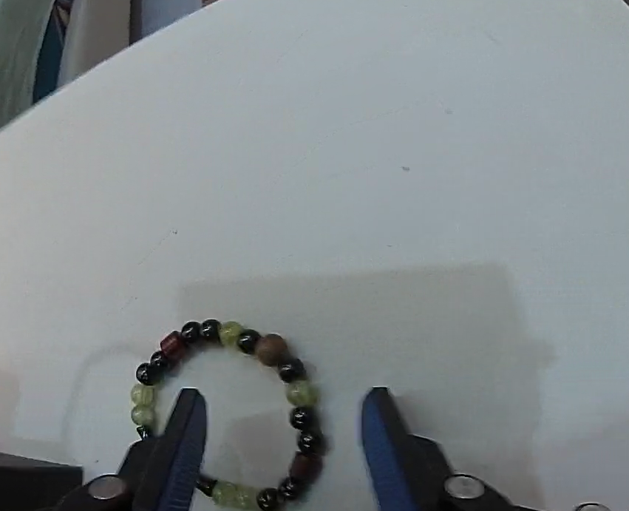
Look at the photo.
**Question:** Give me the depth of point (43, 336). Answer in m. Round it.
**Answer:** 0.16 meters

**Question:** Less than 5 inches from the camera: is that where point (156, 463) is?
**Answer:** yes

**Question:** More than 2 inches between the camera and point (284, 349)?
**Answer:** yes

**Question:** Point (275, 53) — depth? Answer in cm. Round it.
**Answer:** 18 centimeters

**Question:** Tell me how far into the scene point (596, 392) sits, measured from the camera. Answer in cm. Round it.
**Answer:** 10 centimeters

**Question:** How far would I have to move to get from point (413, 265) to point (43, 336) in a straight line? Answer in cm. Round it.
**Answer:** 15 centimeters

